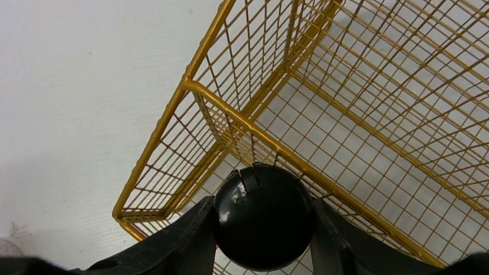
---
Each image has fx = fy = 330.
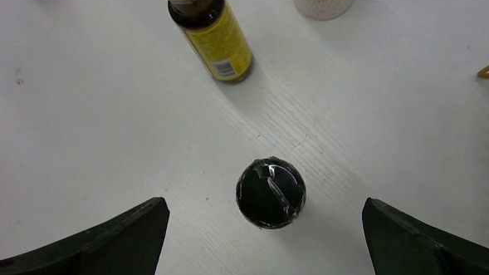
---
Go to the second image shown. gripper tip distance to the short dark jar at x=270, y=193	3.6 centimetres
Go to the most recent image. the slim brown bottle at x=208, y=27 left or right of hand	left
